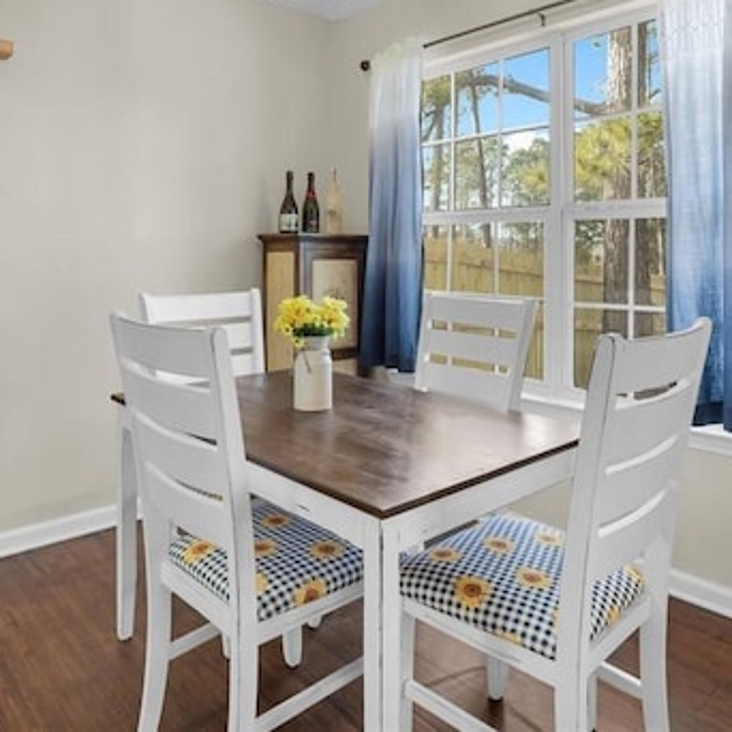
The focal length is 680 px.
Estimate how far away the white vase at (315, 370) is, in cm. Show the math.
Opposite edges: (313, 336), (312, 412)
True size ≈ 21.2 cm
Size in the image = √((313 − 312)² + (412 − 336)²) = 76 px
Distance = focal length × true size / size in the image = 680 × 21.2 / 76 = 189.7 cm
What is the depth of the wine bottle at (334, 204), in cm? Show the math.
Opposite edges: (334, 167), (333, 234)
True size ≈ 35.8 cm
Size in the image = √((334 − 333)² + (234 − 167)²) = 67 px
Distance = focal length × true size / size in the image = 680 × 35.8 / 67 = 363.3 cm
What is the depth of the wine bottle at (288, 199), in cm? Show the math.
Opposite edges: (289, 170), (288, 233)
True size ≈ 32.4 cm
Size in the image = √((289 − 288)² + (233 − 170)²) = 63 px
Distance = focal length × true size / size in the image = 680 × 32.4 / 63 = 349.7 cm
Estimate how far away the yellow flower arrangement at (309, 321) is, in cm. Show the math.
Opposite edges: (276, 321), (351, 321)
True size ≈ 21.2 cm
Size in the image = 351 − 276 = 75 px
Distance = focal length × true size / size in the image = 680 × 21.2 / 75 = 192.2 cm
